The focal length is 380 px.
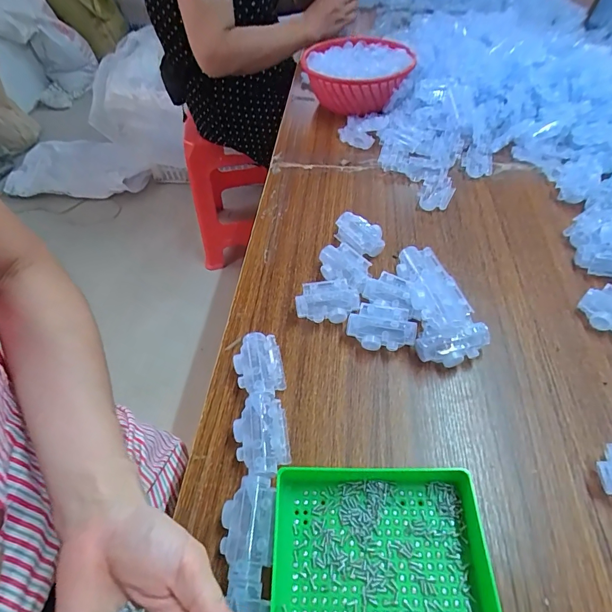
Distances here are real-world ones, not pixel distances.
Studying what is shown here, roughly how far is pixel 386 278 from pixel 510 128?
0.357 m

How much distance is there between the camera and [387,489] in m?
0.310

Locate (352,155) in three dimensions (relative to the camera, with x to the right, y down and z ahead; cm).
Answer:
(7.7, -24.6, 62.8)

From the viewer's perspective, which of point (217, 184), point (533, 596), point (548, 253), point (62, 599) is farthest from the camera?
point (217, 184)

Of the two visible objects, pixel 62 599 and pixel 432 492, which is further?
pixel 432 492

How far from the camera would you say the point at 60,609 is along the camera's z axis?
21.2 centimetres

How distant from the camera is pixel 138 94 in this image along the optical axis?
51.45 inches

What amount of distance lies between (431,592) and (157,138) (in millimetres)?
1489

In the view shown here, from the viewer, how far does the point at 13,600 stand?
0.272 m

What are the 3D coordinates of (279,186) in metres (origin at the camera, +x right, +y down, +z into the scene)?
(-0.040, -0.179, 0.577)

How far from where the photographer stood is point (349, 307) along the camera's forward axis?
0.419m

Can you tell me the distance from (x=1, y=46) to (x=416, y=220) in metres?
2.464

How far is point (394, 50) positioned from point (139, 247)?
1.288 meters

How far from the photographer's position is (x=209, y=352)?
1.576 m

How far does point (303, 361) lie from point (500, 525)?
0.715 ft

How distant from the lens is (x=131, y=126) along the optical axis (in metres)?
1.421

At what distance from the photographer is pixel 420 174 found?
56.4cm

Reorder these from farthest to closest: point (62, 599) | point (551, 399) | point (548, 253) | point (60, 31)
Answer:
point (60, 31)
point (548, 253)
point (551, 399)
point (62, 599)

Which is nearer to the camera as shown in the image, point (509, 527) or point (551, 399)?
point (509, 527)

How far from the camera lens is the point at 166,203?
1679 millimetres

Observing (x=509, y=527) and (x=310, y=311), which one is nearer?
(x=509, y=527)

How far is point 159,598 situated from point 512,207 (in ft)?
1.868

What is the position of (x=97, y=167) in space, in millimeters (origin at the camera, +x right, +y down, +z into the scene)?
(-872, -581, 1609)
